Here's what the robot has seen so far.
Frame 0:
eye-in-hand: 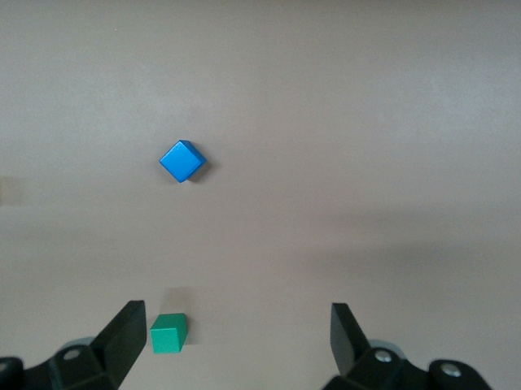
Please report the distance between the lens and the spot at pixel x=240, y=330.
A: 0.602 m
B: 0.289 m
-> A: 0.602 m
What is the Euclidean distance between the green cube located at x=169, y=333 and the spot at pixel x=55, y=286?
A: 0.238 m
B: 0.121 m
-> A: 0.238 m
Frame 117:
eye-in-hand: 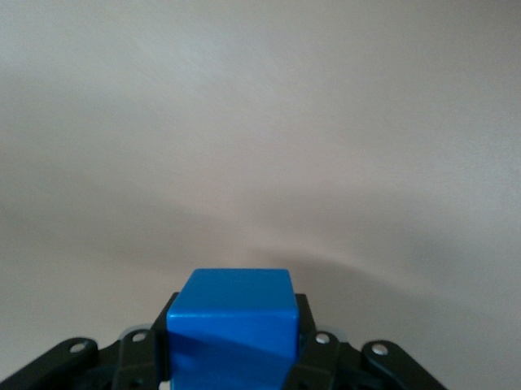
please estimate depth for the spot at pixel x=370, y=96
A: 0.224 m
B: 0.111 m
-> A: 0.224 m
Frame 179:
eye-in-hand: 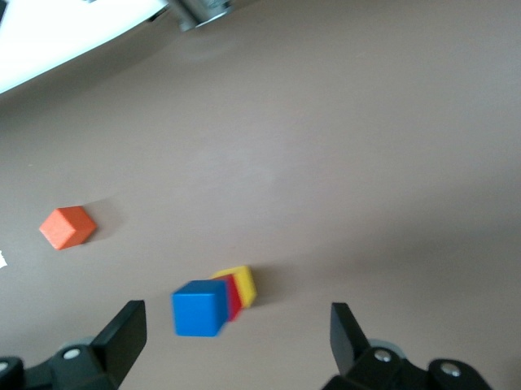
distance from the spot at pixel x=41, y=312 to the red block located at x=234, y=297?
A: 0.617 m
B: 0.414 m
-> B: 0.414 m
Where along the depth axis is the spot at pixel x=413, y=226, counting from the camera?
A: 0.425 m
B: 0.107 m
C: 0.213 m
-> A: 0.425 m
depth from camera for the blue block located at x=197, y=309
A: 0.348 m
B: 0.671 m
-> A: 0.348 m
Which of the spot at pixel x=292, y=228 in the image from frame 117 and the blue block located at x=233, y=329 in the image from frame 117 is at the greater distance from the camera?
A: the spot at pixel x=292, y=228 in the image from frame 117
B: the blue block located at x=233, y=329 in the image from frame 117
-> A: the spot at pixel x=292, y=228 in the image from frame 117
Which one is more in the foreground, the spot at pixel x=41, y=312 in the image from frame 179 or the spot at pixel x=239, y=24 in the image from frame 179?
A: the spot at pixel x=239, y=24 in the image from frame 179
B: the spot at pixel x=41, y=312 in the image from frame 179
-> A: the spot at pixel x=239, y=24 in the image from frame 179
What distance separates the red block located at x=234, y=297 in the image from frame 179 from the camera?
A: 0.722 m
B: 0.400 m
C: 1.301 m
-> B: 0.400 m
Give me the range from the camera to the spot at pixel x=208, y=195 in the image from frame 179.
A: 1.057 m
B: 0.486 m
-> B: 0.486 m
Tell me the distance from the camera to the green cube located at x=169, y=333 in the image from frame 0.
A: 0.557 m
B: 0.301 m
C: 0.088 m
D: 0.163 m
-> A: 0.557 m
